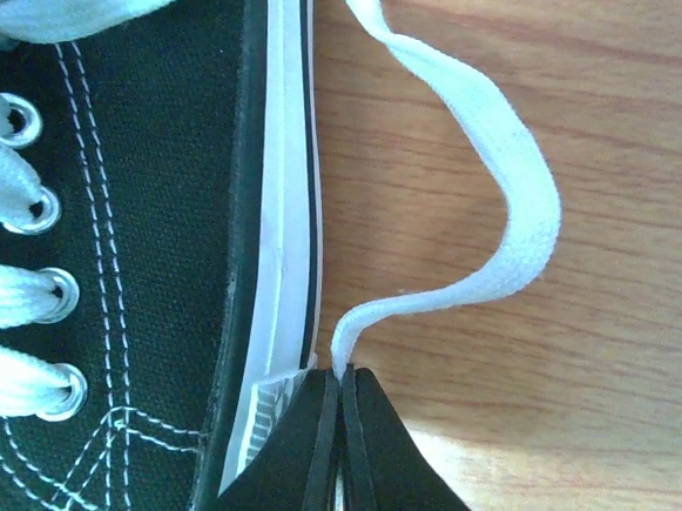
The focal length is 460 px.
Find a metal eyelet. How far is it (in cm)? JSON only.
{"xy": [49, 214], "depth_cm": 10.1}
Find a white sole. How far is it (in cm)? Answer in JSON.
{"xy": [279, 334], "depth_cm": 9.5}
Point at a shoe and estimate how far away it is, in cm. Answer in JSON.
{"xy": [141, 255], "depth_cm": 10.0}
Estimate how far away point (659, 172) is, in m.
0.093
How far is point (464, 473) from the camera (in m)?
0.108
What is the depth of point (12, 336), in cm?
10.3
